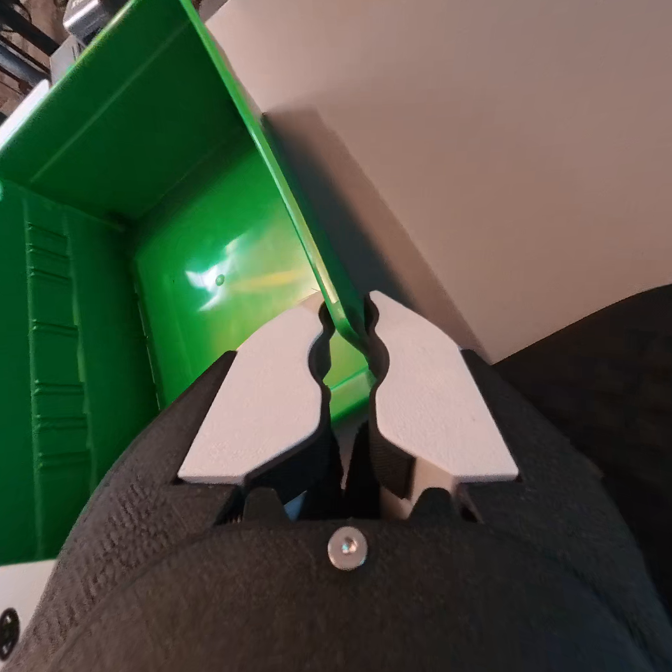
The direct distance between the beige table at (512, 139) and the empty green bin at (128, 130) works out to 0.29 m.
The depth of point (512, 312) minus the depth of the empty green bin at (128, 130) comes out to -0.09 m.
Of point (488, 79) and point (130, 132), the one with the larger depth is point (130, 132).
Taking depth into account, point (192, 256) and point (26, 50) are 3.54 m apart.
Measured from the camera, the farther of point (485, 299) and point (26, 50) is point (26, 50).
